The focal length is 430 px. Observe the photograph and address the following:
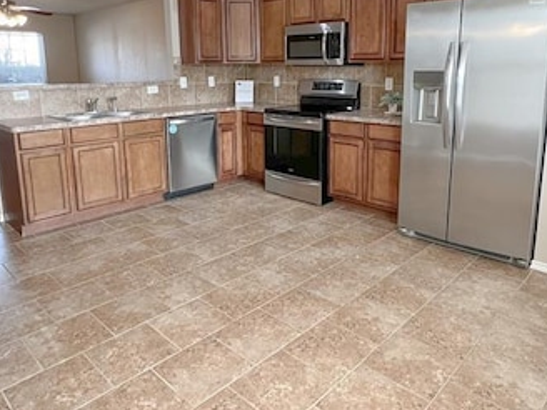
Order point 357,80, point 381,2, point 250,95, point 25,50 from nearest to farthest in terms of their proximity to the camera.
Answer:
point 381,2 → point 357,80 → point 250,95 → point 25,50

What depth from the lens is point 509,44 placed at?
2629 mm

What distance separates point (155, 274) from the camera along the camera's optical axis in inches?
116

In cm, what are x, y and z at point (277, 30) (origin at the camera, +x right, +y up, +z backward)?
(5, 195, -457)

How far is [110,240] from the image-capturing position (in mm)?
3491

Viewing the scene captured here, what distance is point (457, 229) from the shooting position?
3.20 metres

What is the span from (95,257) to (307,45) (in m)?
2.78

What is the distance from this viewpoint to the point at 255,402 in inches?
74.9

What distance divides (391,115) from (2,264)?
3.27 metres

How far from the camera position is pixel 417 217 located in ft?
11.2

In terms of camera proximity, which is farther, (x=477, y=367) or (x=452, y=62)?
(x=452, y=62)

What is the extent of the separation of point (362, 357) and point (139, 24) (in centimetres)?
694

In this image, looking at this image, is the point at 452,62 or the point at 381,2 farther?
the point at 381,2

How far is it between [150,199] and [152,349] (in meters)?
2.31

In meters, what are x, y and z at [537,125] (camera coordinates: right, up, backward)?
(1.67, 0.51, -2.67)

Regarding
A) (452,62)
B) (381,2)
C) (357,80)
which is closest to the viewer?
(452,62)

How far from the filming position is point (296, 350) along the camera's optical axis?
7.24ft

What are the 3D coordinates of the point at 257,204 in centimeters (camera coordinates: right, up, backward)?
(-15, 4, -429)

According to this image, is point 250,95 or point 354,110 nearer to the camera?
point 354,110

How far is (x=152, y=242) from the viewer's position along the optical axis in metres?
3.44

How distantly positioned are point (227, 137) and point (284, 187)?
91 centimetres

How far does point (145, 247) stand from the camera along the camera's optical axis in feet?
11.0

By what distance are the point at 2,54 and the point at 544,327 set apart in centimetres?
947
